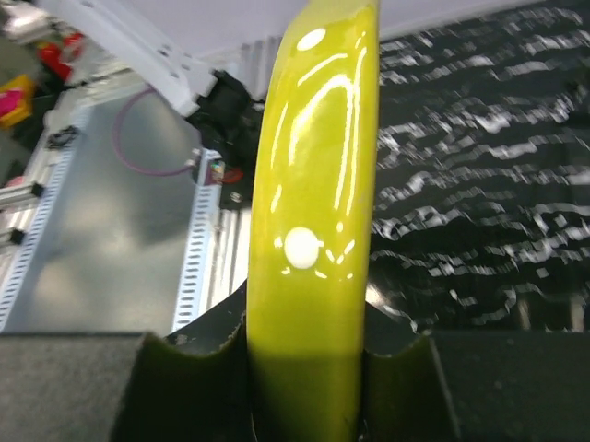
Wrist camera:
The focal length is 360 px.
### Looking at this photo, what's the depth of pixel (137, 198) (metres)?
0.646 m

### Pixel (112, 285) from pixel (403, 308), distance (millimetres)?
446 mm

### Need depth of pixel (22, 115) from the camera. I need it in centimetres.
212.2 cm

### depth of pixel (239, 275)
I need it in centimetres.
50.6 cm

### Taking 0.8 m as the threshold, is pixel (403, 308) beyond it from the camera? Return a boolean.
False

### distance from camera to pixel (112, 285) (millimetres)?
571 mm

